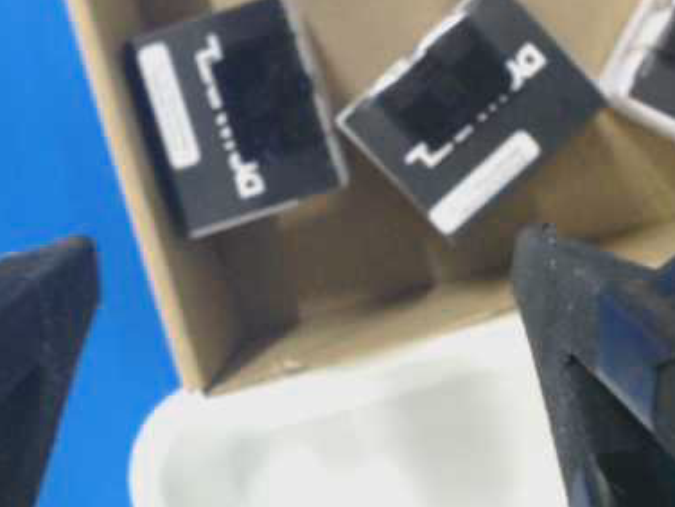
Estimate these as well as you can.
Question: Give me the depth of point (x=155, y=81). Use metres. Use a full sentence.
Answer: The camera sees point (x=155, y=81) at a depth of 0.328 m.

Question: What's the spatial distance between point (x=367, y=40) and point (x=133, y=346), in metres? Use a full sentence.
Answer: The distance from point (x=367, y=40) to point (x=133, y=346) is 0.128 m.

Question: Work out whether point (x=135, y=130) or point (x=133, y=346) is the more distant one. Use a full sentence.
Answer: Between point (x=133, y=346) and point (x=135, y=130), the one that lies farther from the camera is point (x=133, y=346).

